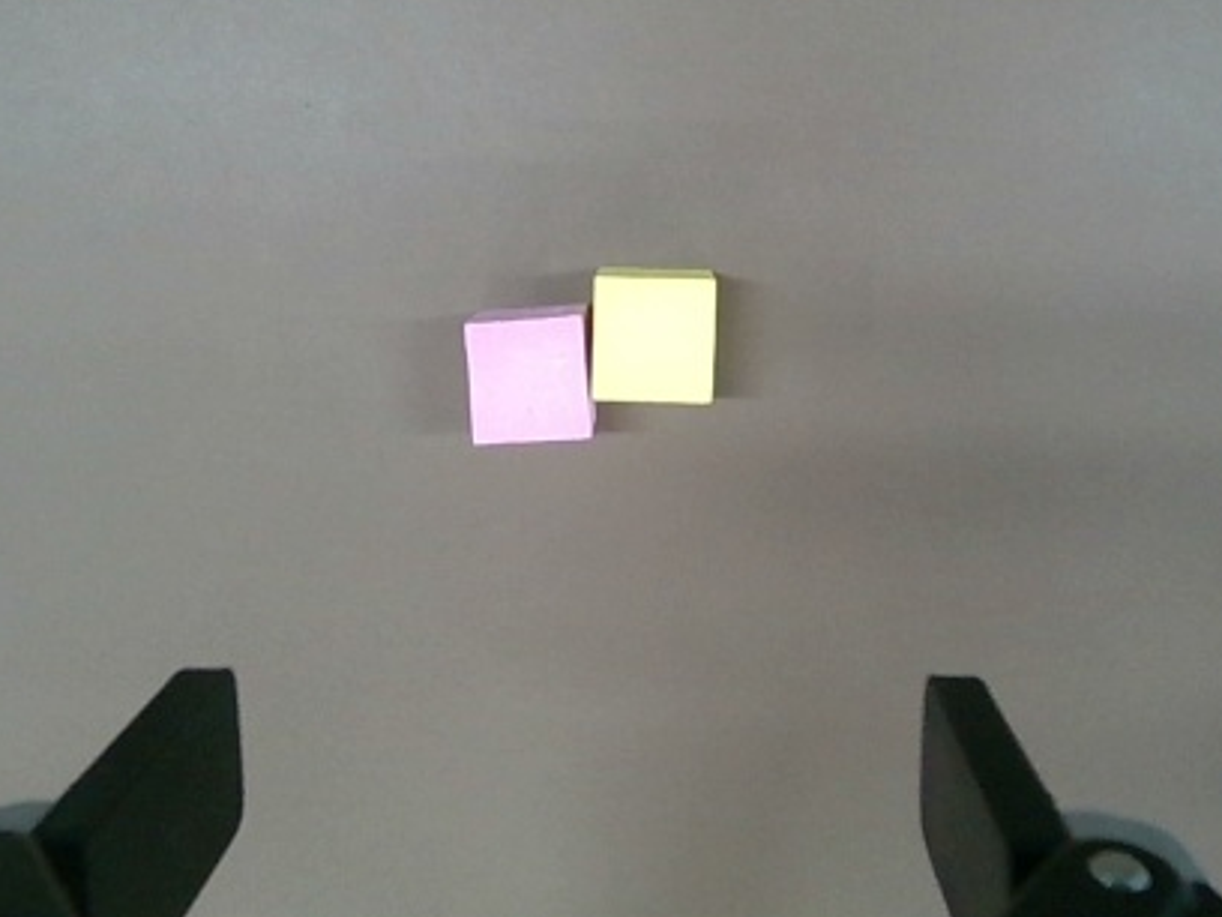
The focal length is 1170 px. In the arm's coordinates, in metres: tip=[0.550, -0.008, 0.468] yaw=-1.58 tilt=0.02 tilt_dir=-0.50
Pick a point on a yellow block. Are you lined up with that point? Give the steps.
Yellow block: at (654, 319)
Spot straight below the gripper: (628, 367)
Offset right in the picture ≈ 0.014 m
Offset up in the picture ≈ 0.024 m
Picture right, in the arm's axes = (cos(yaw), sin(yaw)) = (cos(-1.58), sin(-1.58)) = (-0.009, -1.000)
Picture up, in the arm's axes = (-sin(yaw), cos(yaw)) = (1.000, -0.009)
Move = offset right · picture right + offset up · picture up = 0.014 · (-0.009, -1.000) + 0.024 · (1.000, -0.009) = (0.024, -0.014) m
Target = tip + move = (0.550, -0.008) + (0.024, -0.014) = (0.574, -0.022) m
Length of the move = √(0.024² + (-0.014)²) = 0.028 m
Lined up (within 0.02 m)? 0.028 ≥ 0.02, so no
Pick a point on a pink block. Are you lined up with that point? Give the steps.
Pink block: at (528, 358)
Spot straight below the gripper: (628, 367)
Offset right in the picture ≈ -0.049 m
Offset up in the picture ≈ 0.006 m
Picture right, in the arm's axes = (cos(yaw), sin(yaw)) = (cos(-1.58), sin(-1.58)) = (-0.009, -1.000)
Picture up, in the arm's axes = (-sin(yaw), cos(yaw)) = (1.000, -0.009)
Move = offset right · picture right + offset up · picture up = -0.049 · (-0.009, -1.000) + 0.006 · (1.000, -0.009) = (0.006, 0.049) m
Target = tip + move = (0.550, -0.008) + (0.006, 0.049) = (0.556, 0.041) m
Length of the move = √(0.006² + 0.049²) = 0.049 m
Lined up (within 0.02 m)? 0.049 ≥ 0.02, so no
